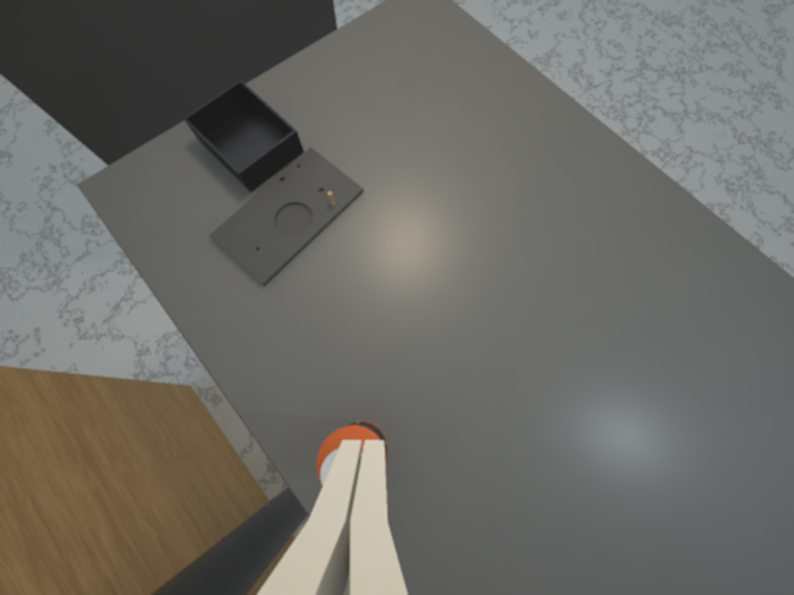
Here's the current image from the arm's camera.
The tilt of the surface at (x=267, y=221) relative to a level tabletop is 0 deg.
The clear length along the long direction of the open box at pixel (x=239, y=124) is 4.1 in.
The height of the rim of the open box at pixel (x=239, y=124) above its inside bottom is 1.4 in.
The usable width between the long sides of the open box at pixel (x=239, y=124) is 3.3 in.
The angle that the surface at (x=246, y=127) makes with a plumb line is 90 deg.
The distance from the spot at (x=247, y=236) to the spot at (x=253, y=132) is 6.2 in.
